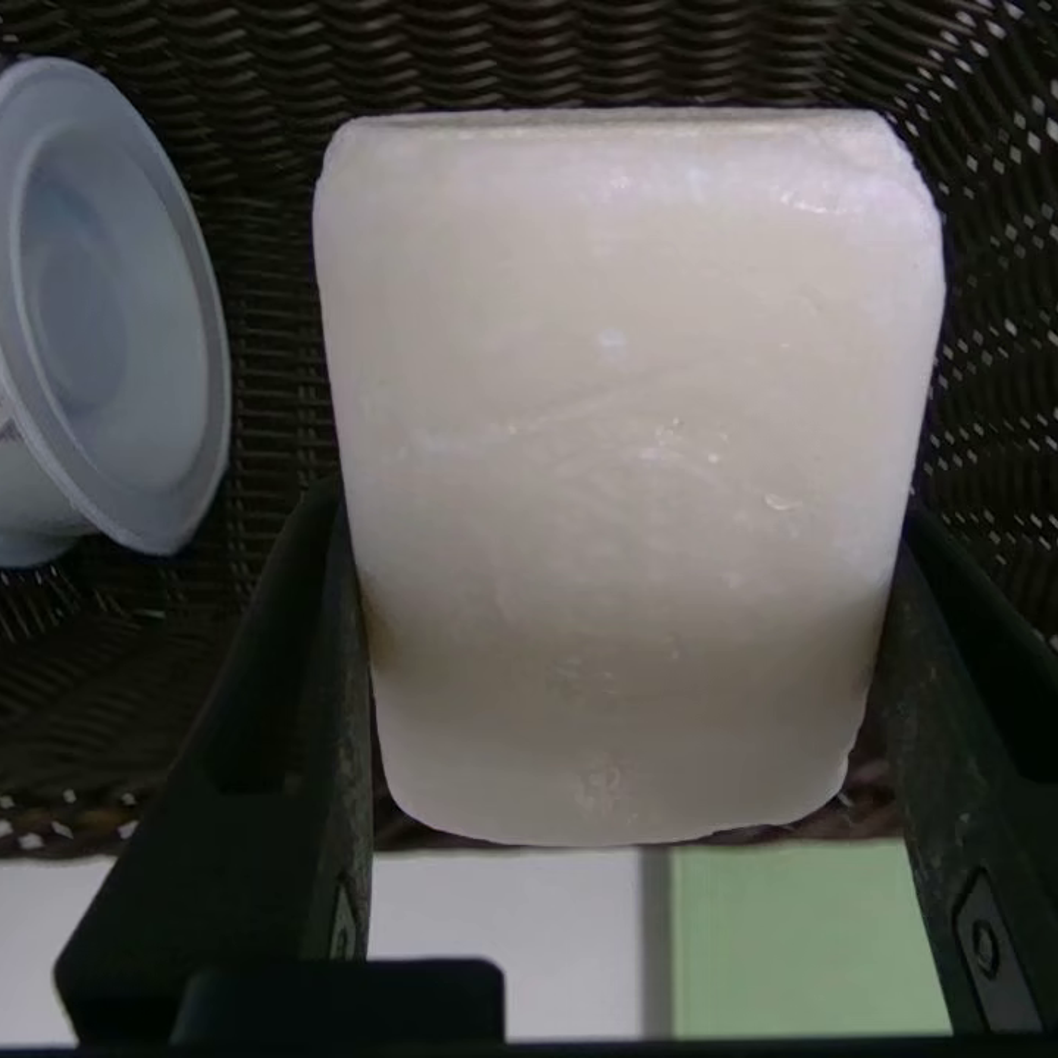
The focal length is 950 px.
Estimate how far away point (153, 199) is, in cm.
23.7
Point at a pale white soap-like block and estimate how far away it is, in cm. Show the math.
Pixel: (625, 443)
Endpoints: (345, 483), (913, 472)
Size in pixels = sqrt((913 - 345)^2 + (483 - 472)^2) = 568 px
True size: about 6.5 cm
Depth = focal length * true size / size in pixels = 950 * 6.5 / 568 = 10.9 cm
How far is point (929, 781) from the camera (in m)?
0.100
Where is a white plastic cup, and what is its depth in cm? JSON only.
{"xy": [0, 318], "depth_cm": 17.0}
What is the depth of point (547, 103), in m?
0.255
